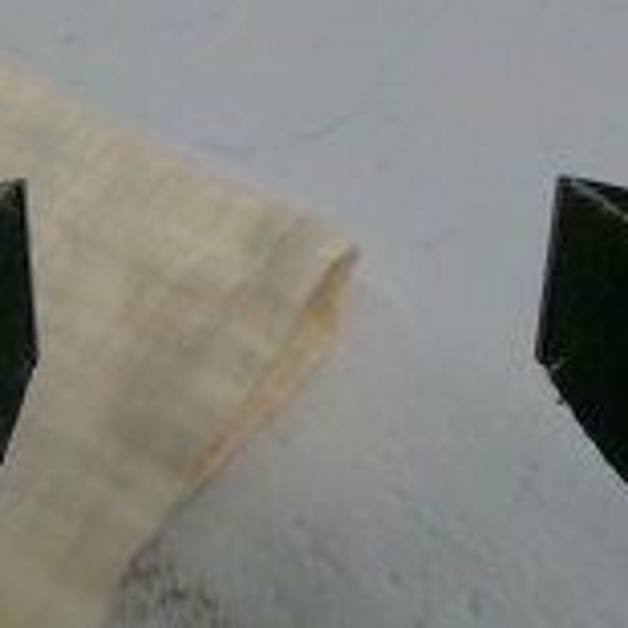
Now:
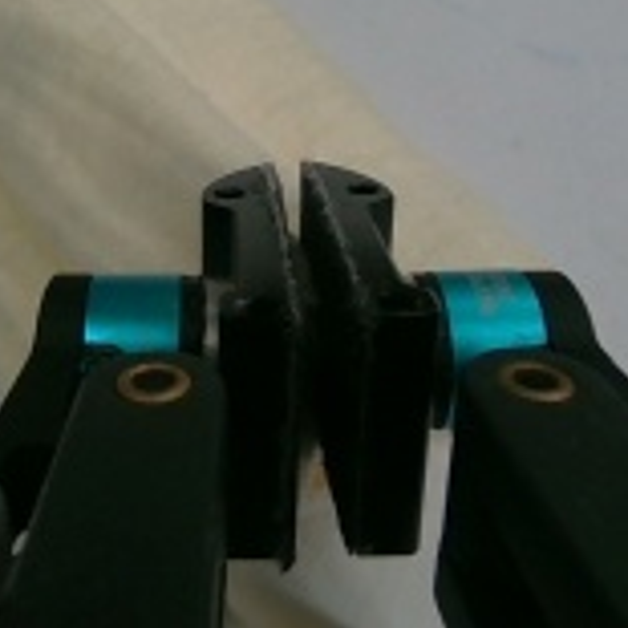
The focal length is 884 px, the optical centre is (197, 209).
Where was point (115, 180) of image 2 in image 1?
out of view
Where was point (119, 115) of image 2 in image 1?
out of view
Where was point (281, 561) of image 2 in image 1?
on the gripper
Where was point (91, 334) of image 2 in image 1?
on the gripper
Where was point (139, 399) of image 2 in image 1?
on the gripper
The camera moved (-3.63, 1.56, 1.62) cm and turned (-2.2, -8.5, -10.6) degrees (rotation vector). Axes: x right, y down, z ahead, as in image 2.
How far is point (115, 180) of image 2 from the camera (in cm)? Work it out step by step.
In image 1: out of view, so can't triangulate
Depth: about 11.6 cm
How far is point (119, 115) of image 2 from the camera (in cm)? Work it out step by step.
In image 1: out of view, so can't triangulate
Depth: about 11.6 cm
